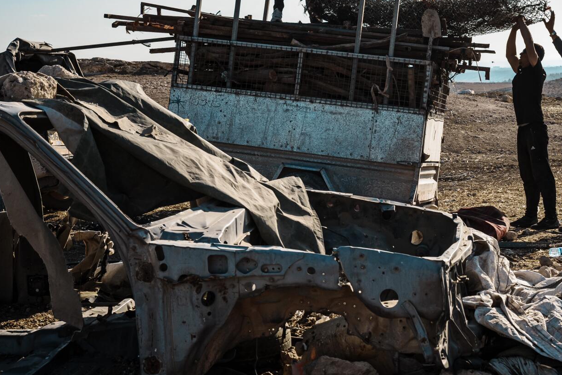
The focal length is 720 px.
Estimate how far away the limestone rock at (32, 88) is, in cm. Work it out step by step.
Edges: (1, 86), (57, 86)
Actual span ≈ 29.3 cm
Apparent span = 57 − 1 = 56 px
Depth = focal length × actual span / apparent span = 720 × 29.3 / 56 = 376.7 cm
